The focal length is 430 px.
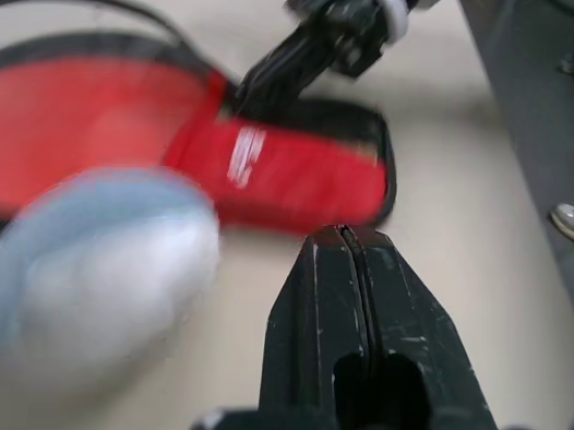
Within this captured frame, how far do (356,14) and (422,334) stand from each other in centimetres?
21.0

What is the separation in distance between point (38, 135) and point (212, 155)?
10.1 cm

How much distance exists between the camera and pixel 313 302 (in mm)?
65

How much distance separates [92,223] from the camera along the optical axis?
15.9 centimetres

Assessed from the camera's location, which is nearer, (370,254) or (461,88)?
(370,254)

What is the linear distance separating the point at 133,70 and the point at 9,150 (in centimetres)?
9.3

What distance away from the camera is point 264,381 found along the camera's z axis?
0.212 ft

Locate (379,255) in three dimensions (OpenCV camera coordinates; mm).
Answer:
(16, 7, 75)

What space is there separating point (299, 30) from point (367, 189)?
102 millimetres

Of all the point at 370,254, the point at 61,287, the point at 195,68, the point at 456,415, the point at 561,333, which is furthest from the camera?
the point at 195,68

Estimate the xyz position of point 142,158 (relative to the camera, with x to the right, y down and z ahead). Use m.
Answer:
(-0.078, -0.031, 0.235)

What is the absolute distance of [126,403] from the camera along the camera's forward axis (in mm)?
173

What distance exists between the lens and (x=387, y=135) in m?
0.268

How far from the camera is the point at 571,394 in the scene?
0.620 ft

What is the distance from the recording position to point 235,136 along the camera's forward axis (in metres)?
0.237

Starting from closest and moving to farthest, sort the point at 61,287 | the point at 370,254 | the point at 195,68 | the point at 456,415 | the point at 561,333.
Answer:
1. the point at 456,415
2. the point at 370,254
3. the point at 61,287
4. the point at 561,333
5. the point at 195,68

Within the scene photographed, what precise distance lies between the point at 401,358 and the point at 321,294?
0.015 m

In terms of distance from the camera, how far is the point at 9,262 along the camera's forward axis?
0.150 m

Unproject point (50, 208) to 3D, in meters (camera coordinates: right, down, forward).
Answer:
(-0.086, -0.002, 0.159)

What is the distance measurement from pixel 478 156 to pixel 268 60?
0.517ft

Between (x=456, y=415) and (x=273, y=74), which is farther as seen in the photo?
(x=273, y=74)

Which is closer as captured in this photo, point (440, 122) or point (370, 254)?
point (370, 254)

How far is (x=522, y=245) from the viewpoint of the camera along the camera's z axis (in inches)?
9.57
